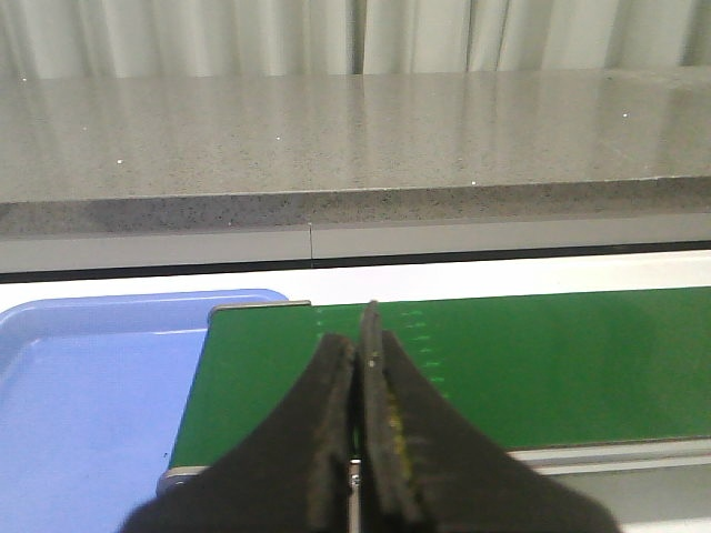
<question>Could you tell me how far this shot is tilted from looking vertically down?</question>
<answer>59°</answer>
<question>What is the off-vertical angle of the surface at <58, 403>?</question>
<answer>89°</answer>
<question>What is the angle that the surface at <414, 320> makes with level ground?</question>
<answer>2°</answer>
